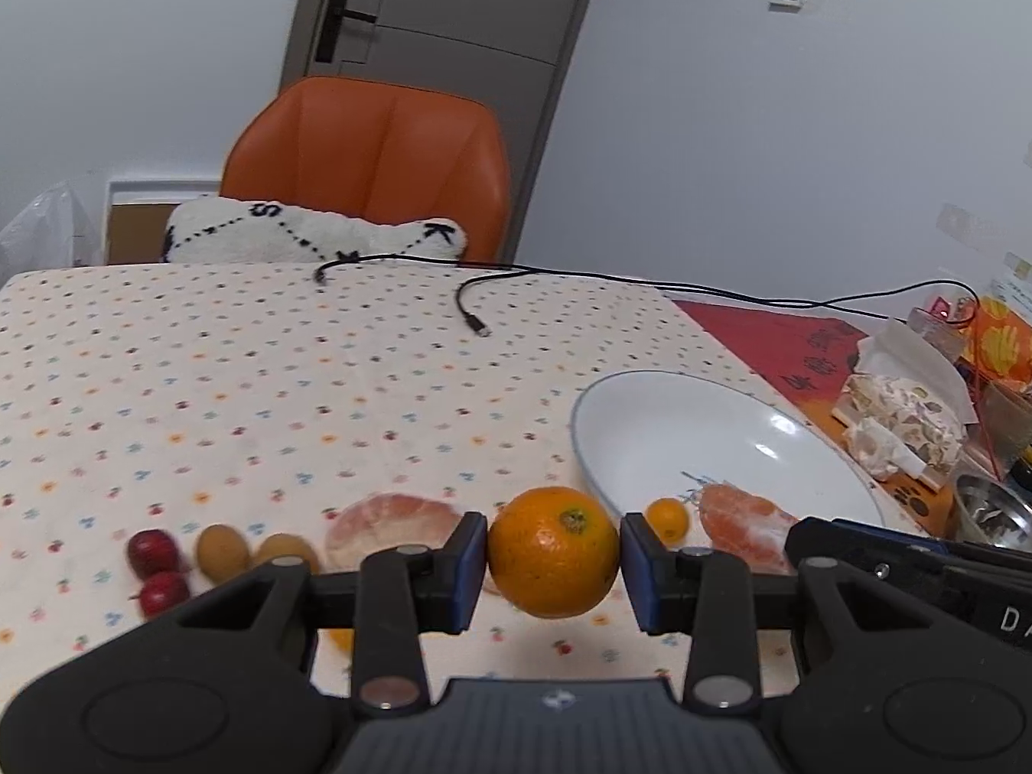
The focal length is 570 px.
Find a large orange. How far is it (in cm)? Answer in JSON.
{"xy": [551, 544], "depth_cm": 13.0}
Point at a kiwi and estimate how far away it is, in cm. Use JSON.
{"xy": [224, 557], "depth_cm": 18.8}
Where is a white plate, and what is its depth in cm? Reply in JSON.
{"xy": [649, 434], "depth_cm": 36.4}
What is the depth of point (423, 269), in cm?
54.3
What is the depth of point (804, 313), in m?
0.961
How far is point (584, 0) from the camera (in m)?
1.504
